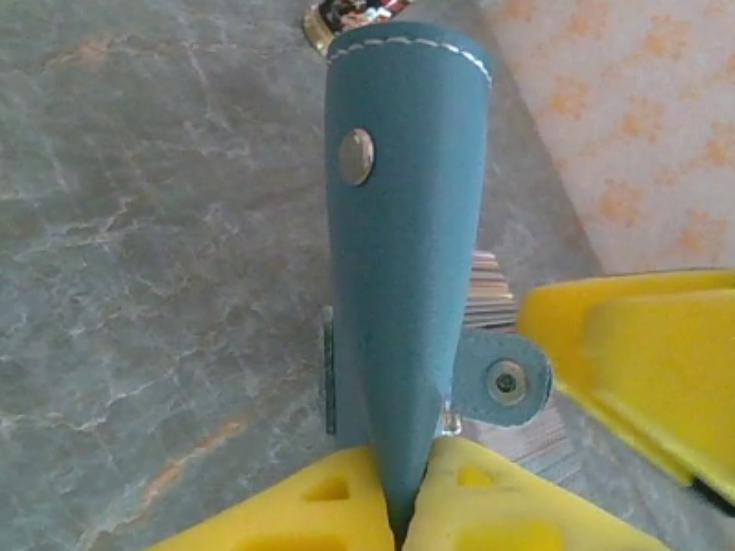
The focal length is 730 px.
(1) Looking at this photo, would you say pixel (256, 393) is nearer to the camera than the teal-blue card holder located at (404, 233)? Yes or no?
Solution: no
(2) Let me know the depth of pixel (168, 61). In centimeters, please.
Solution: The depth is 34.2 centimeters.
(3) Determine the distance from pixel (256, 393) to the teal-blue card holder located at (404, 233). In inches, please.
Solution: They're about 9.0 inches apart.
